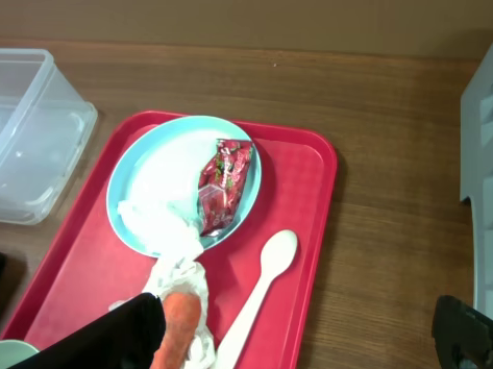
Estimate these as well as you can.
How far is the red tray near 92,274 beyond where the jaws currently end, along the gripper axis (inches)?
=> The approach-axis offset between the TCP and the red tray near 92,274 is 8.8 in.
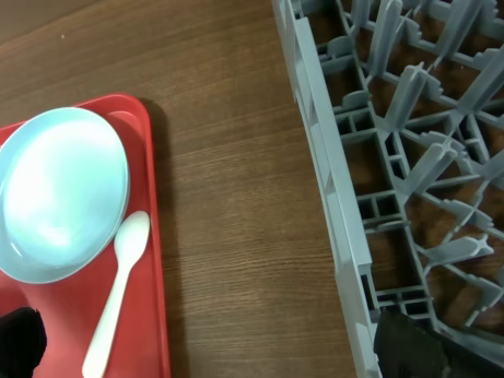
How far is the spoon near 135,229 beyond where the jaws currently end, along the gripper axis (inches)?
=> The approach-axis offset between the TCP and the spoon near 135,229 is 8.5 in.
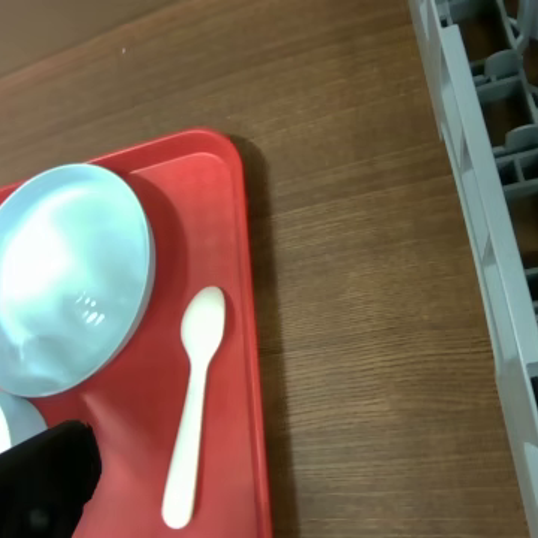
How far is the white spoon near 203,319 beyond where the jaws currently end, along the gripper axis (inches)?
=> The approach-axis offset between the TCP and the white spoon near 203,319 is 8.5 in.
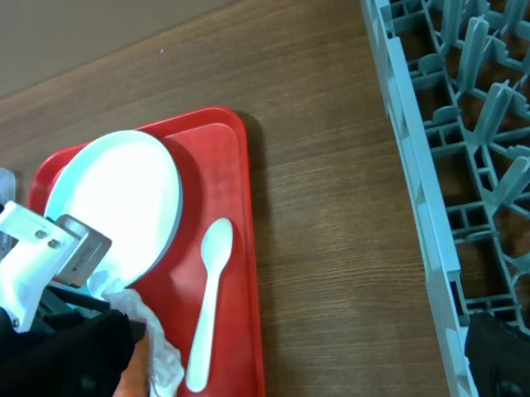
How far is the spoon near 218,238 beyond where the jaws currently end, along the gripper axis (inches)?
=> The approach-axis offset between the TCP and the spoon near 218,238 is 8.9 in.
